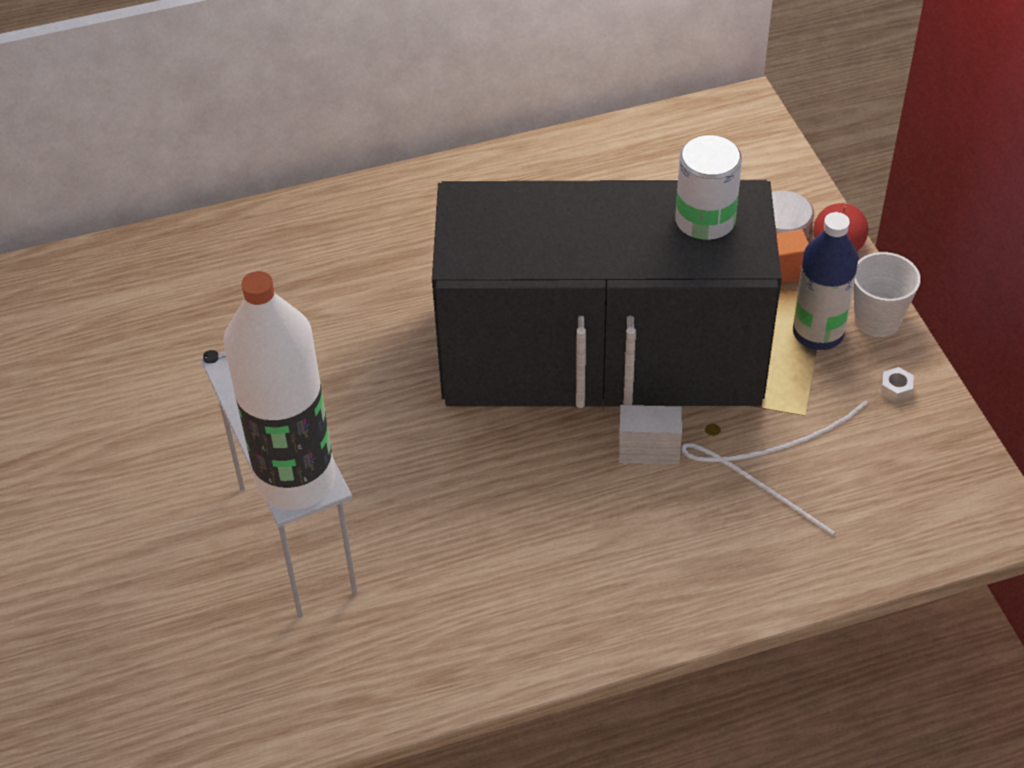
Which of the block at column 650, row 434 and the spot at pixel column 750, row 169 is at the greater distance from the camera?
That would be the spot at pixel column 750, row 169.

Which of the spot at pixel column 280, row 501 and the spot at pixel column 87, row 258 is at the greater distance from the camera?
That would be the spot at pixel column 87, row 258.

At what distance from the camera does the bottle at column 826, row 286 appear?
Depth: 2.20 m.

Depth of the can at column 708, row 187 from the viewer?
I'd estimate 2.04 m.

